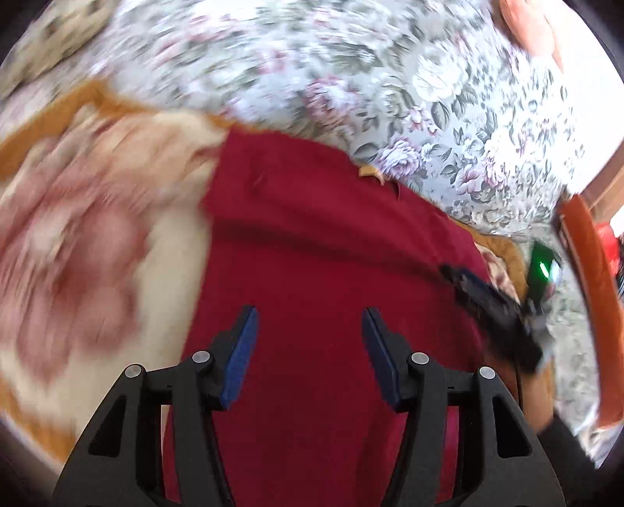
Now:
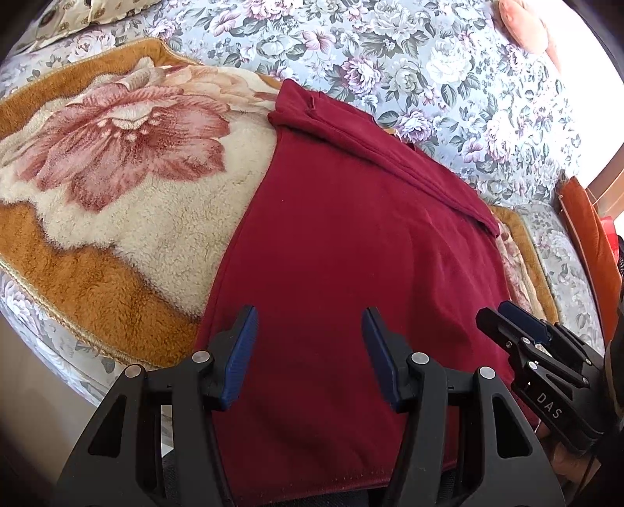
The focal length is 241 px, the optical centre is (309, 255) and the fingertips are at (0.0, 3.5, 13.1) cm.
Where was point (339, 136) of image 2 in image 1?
[288, 225]
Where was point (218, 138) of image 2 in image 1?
[132, 269]
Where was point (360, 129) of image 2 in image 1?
[322, 196]
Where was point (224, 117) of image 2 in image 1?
[145, 221]
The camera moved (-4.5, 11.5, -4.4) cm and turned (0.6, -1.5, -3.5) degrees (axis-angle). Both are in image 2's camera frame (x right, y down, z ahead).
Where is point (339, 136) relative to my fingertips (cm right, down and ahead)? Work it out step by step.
In image 1: (288, 225)
Lens distortion: too large to triangulate
Depth by eye ≈ 25.2 cm
Right of the camera ≈ 3.4 cm
Down from the camera ≈ -13.6 cm
Offset = (right, down, depth) - fingertips = (3.4, -13.6, 25.2) - (0.0, 3.5, 13.1) = (3.4, -17.1, 12.1) cm
Would closing now pinch that exact spot? no
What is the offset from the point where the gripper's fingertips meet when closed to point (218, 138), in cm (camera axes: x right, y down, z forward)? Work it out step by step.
In image 1: (132, 269)
Lens distortion: too large to triangulate
Depth by eye ≈ 19.5 cm
Right of the camera ≈ -8.5 cm
Down from the camera ≈ -10.9 cm
Offset = (right, down, depth) - fingertips = (-8.5, -10.9, 19.5) - (0.0, 3.5, 13.1) = (-8.5, -14.4, 6.4) cm
Would closing now pinch that exact spot? no
